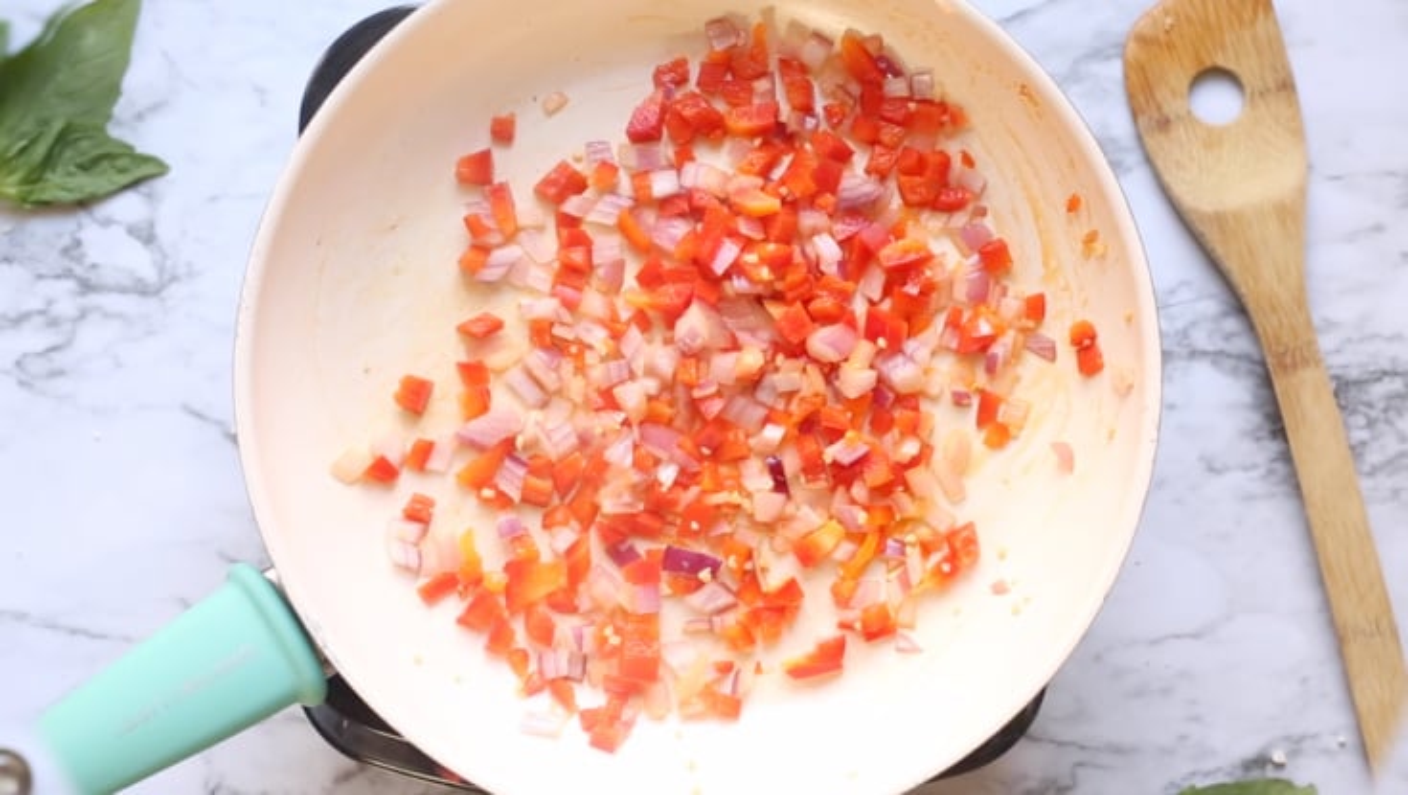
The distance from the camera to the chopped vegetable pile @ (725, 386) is 71.1cm.
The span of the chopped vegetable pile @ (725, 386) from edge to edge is 18.1cm.
